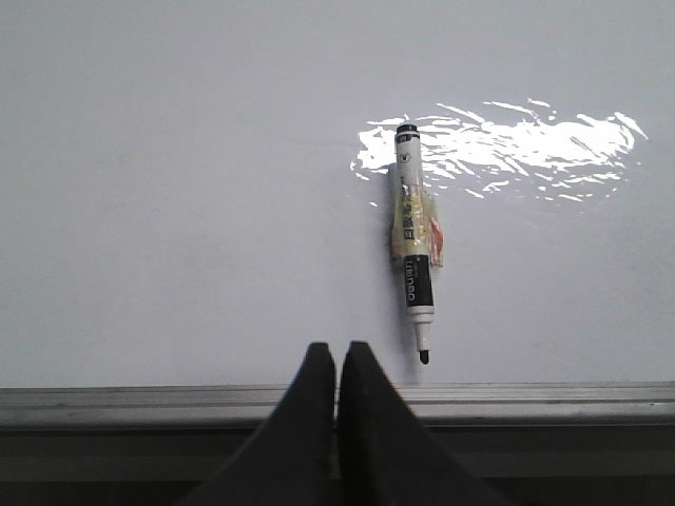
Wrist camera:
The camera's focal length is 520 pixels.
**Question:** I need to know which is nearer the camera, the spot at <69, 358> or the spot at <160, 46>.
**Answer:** the spot at <69, 358>

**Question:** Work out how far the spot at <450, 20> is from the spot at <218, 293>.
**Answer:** 246 millimetres

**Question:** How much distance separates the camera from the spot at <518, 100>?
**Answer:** 348 millimetres

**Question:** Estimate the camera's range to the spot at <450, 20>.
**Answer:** 369 millimetres

